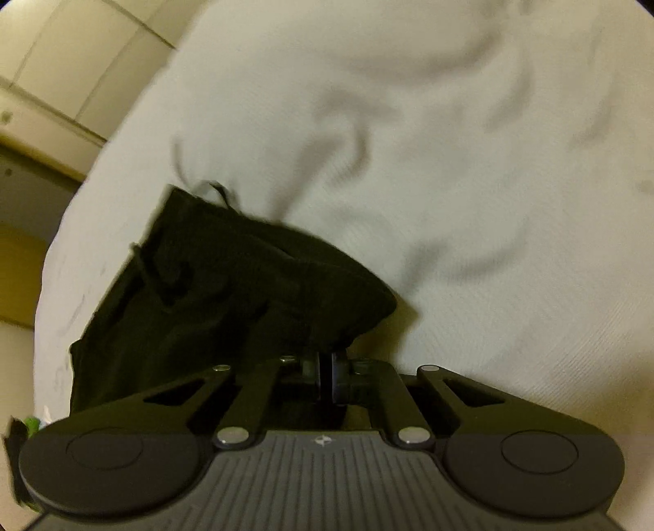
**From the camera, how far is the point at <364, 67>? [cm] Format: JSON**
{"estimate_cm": 18.5}

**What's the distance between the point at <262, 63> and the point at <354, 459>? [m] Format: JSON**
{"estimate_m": 0.286}

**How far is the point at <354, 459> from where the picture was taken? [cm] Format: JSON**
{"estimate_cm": 5.1}

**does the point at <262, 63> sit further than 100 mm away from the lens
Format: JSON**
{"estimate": true}

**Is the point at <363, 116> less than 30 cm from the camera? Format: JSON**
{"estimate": true}

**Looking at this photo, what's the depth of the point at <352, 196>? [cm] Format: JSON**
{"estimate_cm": 17.6}

